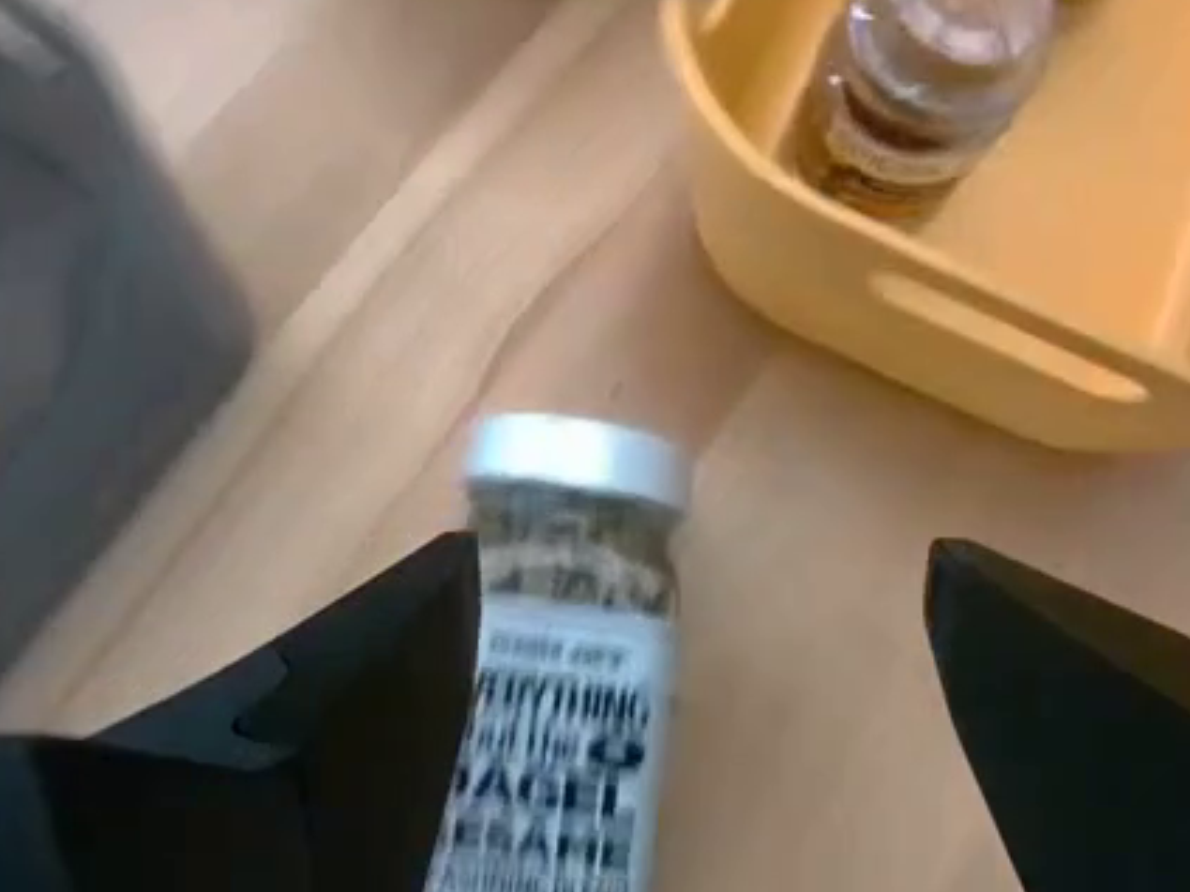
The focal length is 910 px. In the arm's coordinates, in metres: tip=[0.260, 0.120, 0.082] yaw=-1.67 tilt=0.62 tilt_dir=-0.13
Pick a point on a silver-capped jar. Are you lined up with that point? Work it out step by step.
Silver-capped jar: at (564, 665)
Going straight down, the gripper lands at: (658, 606)
Gap right in the picture ≈ -0.015 m
Gap up in the picture ≈ -0.010 m
Picture right, in the arm's axes = (cos(yaw), sin(yaw)) = (cos(-1.67), sin(-1.67)) = (-0.099, -0.995)
Picture up, in the arm's axes = (-sin(yaw), cos(yaw)) = (0.995, -0.099)
Move = gap right × picture right + gap up × picture up = -0.015 × (-0.099, -0.995) + (-0.010) × (0.995, -0.099) = (-0.008, 0.016) m
New position = tip + move = (0.260, 0.120) + (-0.008, 0.016) = (0.252, 0.136) m
Length of the move = √((-0.008)² + 0.016²) = 0.018 m
Lined up (within 0.02 m)? 0.018 < 0.02, so yes
